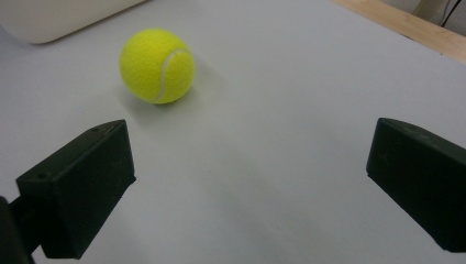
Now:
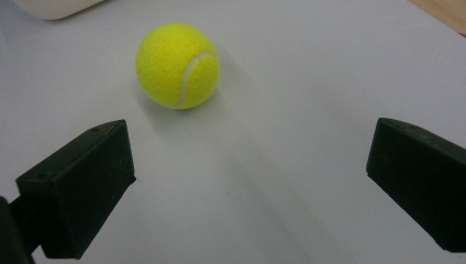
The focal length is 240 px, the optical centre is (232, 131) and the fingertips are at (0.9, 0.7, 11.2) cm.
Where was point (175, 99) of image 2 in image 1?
[156, 90]
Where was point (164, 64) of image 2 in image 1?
[144, 58]
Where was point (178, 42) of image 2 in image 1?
[156, 40]
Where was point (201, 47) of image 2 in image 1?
[176, 45]
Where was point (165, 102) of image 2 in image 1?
[147, 95]
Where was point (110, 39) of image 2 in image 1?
[94, 55]
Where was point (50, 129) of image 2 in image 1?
[39, 133]
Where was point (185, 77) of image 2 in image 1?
[164, 69]
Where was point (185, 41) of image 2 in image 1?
[162, 39]
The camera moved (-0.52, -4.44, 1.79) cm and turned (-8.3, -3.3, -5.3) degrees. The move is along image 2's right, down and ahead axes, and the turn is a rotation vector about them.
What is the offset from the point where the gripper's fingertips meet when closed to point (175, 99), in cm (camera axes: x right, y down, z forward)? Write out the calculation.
Match in image 1: (156, 90)
Lens distortion: small
With the camera's turn undone = (156, 90) rotated by (8.3, 3.3, 5.3) degrees = (174, 48)
Shift in y = 48 - 99 = -51 px
Pixels from centre = 48 - 131 = -83 px
Depth = (focal length × move down - pixels from centre × move ahead) / shift = (240 × (-4.44) - (-83) × 1.79) / (-51) = (-1065.6 - (-148.57)) / (-51) = -917.03 / (-51) = 18.0 cm
Right of the camera = (x - centre x) × depth / focal length = (175 - 232) × 18.0 / 240 = -4.3 cm
Down from the camera = (y - centre y) × depth / focal length = (99 - 131) × 18.0 / 240 = -2.4 cm
From the fingertips = (right, down, depth) - fingertips = (-4.3, -2.4, 18.0) - (0.9, 0.7, 11.2) = (-5.2, -3.1, 6.8) cm
Between the fingers? no
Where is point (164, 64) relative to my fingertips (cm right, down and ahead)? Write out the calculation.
Match in image 1: (144, 58)
Lens distortion: small
With the camera's turn undone = (144, 58) rotated by (8.3, 3.3, 5.3) degrees = (164, 12)
Shift in y = 12 - 64 = -52 px
Pixels from centre = 12 - 131 = -119 px
Depth = (focal length × move down - pixels from centre × move ahead) / shift = (240 × (-4.44) - (-119) × 1.79) / (-52) = (-1065.6 - (-213.01)) / (-52) = -852.59 / (-52) = 16.4 cm
Right of the camera = (x - centre x) × depth / focal length = (164 - 232) × 16.4 / 240 = -4.6 cm
Down from the camera = (y - centre y) × depth / focal length = (64 - 131) × 16.4 / 240 = -4.6 cm
From the fingertips = (right, down, depth) - fingertips = (-4.6, -4.6, 16.4) - (0.9, 0.7, 11.2) = (-5.5, -5.3, 5.2) cm
Between the fingers? no
